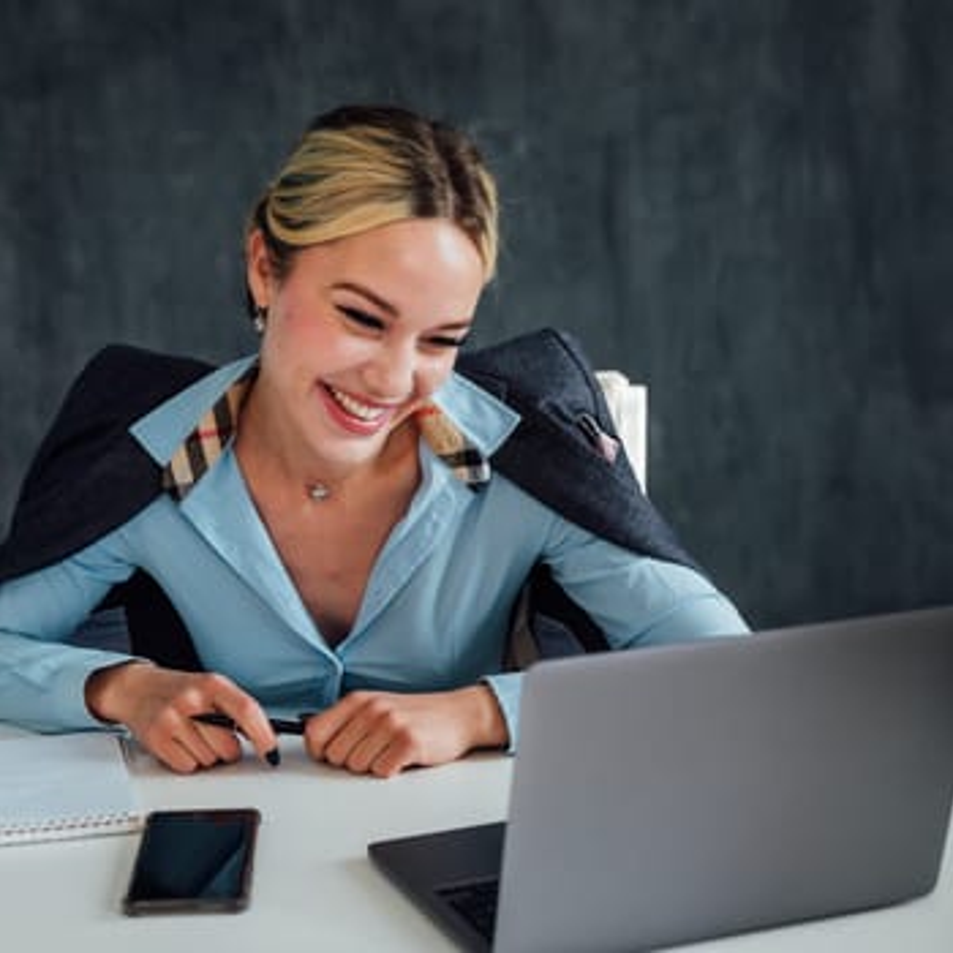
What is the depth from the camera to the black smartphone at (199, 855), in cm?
122.7
